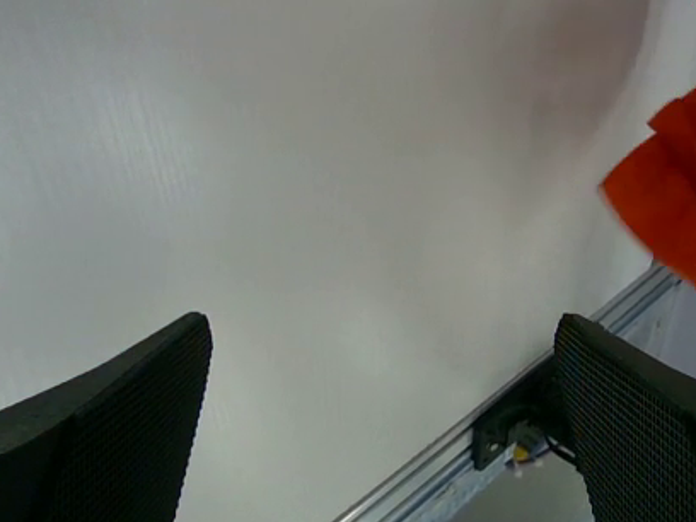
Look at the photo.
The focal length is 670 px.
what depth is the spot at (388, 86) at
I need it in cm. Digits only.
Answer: 34.3
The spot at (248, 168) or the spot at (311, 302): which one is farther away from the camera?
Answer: spot at (311, 302)
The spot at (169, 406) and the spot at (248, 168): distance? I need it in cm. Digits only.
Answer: 19.9
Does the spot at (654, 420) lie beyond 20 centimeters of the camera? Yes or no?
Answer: no
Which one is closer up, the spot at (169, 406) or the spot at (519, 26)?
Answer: spot at (169, 406)
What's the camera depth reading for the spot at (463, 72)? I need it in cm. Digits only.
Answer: 37.7
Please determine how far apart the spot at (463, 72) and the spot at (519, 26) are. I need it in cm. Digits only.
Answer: 5.2
